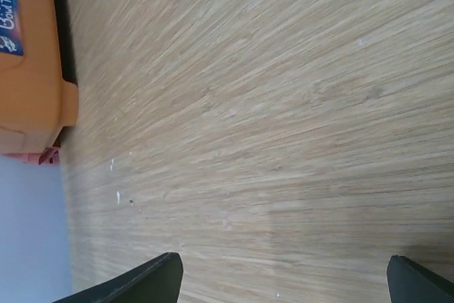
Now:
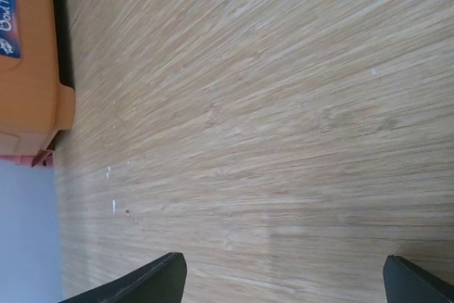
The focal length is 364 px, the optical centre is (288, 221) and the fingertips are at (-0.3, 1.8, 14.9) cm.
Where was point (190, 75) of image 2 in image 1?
[187, 61]
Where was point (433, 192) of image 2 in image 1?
[418, 156]
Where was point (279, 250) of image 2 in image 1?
[275, 226]
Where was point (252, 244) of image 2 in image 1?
[250, 222]
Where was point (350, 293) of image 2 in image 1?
[344, 262]
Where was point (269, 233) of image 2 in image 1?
[265, 211]
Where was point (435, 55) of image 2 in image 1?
[417, 20]
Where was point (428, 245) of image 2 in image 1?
[417, 208]
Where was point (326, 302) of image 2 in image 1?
[321, 273]
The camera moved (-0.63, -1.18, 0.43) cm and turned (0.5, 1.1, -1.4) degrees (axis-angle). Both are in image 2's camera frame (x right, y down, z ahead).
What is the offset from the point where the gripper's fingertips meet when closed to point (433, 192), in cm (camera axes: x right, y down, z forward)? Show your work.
In image 1: (418, 156)
Lens distortion: small
With the camera's turn undone = (418, 156) rotated by (-0.5, -1.1, 1.4) degrees = (411, 163)
Parallax in y = 163 - 192 = -29 px
Pixels from centre = 163 - 221 = -58 px
Depth = (focal length × move down - pixels from centre × move ahead) / parallax = (364 × (-1.18) - (-58) × 0.43) / (-29) = (-429.52 - (-24.94)) / (-29) = -404.58 / (-29) = 14.0 cm
Right of the camera = (x - centre x) × depth / focal length = (433 - 288) × 14.0 / 364 = 5.6 cm
Down from the camera = (y - centre y) × depth / focal length = (192 - 221) × 14.0 / 364 = -1.1 cm
Offset = (right, down, depth) - fingertips = (5.6, -1.1, 14.0) - (-0.3, 1.8, 14.9) = (5.9, -2.9, -0.9) cm
If I closed now, would that point be between the fingertips? no
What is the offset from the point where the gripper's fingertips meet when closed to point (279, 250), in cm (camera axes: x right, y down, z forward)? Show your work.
In image 1: (275, 226)
Lens distortion: small
With the camera's turn undone = (275, 226) rotated by (-0.5, -1.1, 1.4) degrees = (268, 229)
Parallax in y = 229 - 250 = -21 px
Pixels from centre = 229 - 221 = 8 px
Depth = (focal length × move down - pixels from centre × move ahead) / parallax = (364 × (-1.18) - 8 × 0.43) / (-21) = (-429.52 - 3.44) / (-21) = -432.96 / (-21) = 20.6 cm
Right of the camera = (x - centre x) × depth / focal length = (279 - 288) × 20.6 / 364 = -0.5 cm
Down from the camera = (y - centre y) × depth / focal length = (250 - 221) × 20.6 / 364 = 1.6 cm
Offset = (right, down, depth) - fingertips = (-0.5, 1.6, 20.6) - (-0.3, 1.8, 14.9) = (-0.2, -0.2, 5.7) cm
If I closed now, would that point be between the fingertips? no
